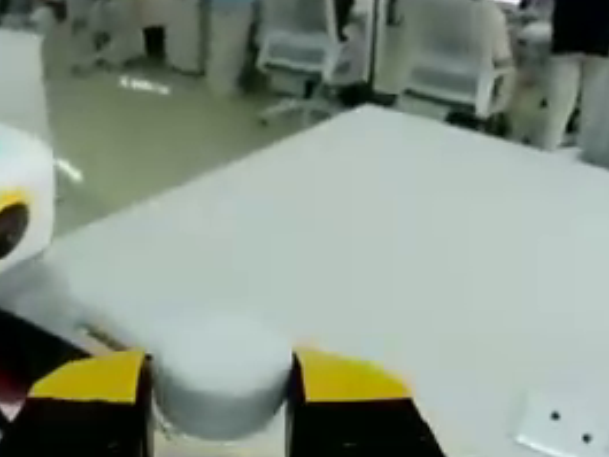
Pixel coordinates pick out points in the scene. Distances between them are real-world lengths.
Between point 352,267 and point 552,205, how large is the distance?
0.329 metres

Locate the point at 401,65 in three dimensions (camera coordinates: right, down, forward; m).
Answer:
(0.609, -0.954, 2.791)

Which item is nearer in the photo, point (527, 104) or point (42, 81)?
point (42, 81)

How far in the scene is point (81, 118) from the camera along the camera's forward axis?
2.878m

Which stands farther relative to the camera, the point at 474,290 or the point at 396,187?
the point at 396,187

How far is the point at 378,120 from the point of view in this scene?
2.841ft

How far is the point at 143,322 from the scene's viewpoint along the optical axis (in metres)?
0.374

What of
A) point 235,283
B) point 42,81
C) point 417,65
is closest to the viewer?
point 235,283

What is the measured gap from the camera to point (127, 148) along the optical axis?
2516 millimetres

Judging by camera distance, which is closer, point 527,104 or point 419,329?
point 419,329

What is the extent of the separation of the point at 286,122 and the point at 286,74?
13.19 inches

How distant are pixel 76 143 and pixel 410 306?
2.578m

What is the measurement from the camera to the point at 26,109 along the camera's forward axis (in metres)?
1.562

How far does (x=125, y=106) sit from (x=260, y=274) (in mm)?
3092

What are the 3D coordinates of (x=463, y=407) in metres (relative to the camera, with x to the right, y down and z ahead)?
(0.119, 0.133, 0.326)

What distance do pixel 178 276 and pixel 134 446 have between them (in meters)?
0.369

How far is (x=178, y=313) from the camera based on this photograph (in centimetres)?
39.0

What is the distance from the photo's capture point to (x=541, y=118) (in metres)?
2.541

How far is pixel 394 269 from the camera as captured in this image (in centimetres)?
47.3

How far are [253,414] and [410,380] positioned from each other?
0.267m

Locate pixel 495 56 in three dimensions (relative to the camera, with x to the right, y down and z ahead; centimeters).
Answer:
(103.8, -84.2, 231.2)

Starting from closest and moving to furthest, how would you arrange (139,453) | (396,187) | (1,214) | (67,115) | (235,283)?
(139,453) < (1,214) < (235,283) < (396,187) < (67,115)

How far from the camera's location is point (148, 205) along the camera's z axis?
1.753ft
